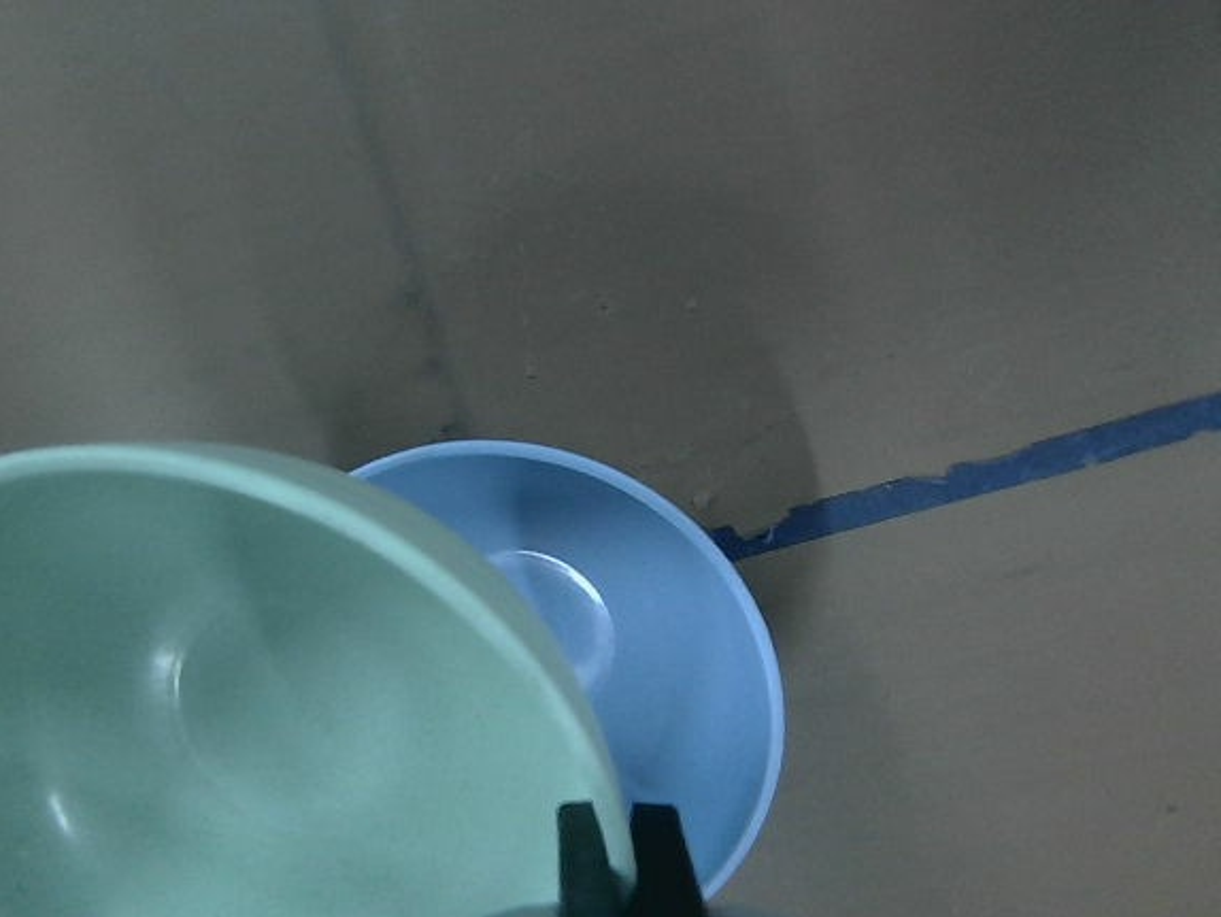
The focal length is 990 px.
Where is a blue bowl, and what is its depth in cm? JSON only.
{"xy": [656, 622], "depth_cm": 26.5}
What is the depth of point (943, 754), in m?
0.278
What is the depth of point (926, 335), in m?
0.252
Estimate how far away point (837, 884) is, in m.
0.291
